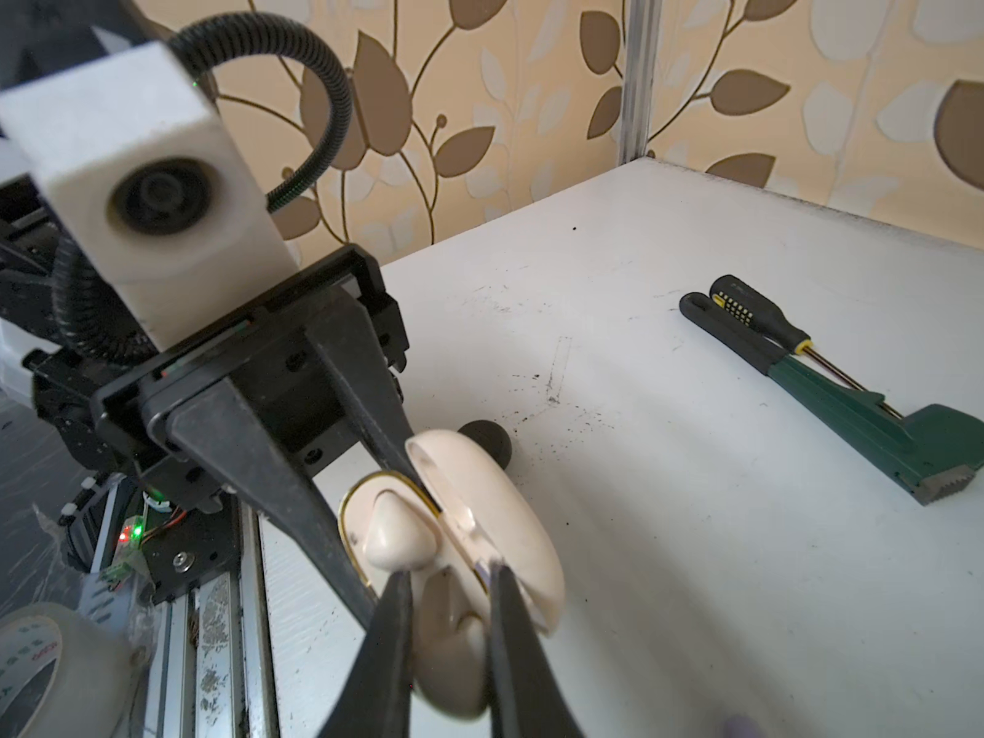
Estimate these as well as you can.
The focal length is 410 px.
How far must the fingertips go to be at the tape roll? Give it in cm. Digits only.
35.4
